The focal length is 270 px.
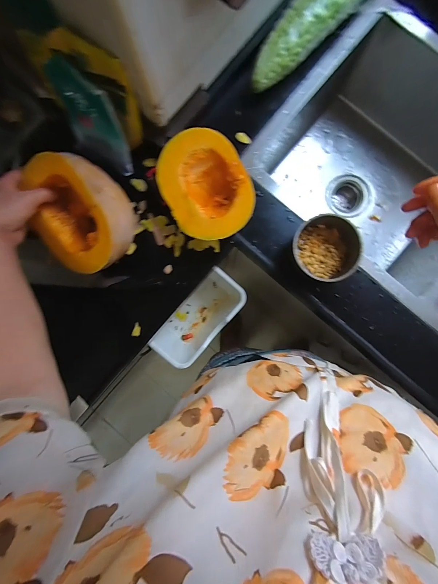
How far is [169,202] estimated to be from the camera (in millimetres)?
430

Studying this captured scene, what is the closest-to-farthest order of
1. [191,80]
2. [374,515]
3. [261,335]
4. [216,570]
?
[216,570]
[374,515]
[191,80]
[261,335]

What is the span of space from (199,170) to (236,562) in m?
0.453

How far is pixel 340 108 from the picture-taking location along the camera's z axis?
26.96 inches

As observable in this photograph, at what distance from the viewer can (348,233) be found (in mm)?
435

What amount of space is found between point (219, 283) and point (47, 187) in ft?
1.271

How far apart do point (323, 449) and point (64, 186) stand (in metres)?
0.469

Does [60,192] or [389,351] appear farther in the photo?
[389,351]

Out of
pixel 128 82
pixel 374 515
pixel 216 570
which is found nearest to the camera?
pixel 216 570

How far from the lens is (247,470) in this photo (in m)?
0.210

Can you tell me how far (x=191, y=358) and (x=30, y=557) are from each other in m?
0.377

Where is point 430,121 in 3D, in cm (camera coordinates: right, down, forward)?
(55.7, -45.0, 70.1)

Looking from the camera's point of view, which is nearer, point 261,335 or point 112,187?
point 112,187

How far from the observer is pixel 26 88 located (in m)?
0.458

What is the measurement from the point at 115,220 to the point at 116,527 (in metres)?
0.342

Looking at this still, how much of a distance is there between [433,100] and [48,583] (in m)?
1.044

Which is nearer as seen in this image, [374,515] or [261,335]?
[374,515]

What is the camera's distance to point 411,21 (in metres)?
0.497

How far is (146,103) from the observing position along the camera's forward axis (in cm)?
39.4

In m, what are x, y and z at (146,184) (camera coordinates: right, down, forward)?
(-0.133, -0.199, 0.491)

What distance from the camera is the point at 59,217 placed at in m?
0.407

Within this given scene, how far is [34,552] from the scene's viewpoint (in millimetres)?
162

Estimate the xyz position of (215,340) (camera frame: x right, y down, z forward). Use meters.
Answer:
(-0.014, 0.227, 1.231)
